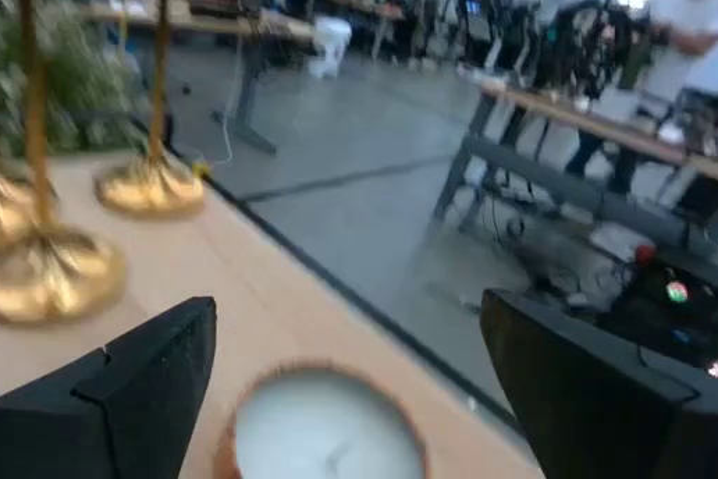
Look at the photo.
Distance from the end of the fingers to the white candle, please.
=> 0.045 metres.
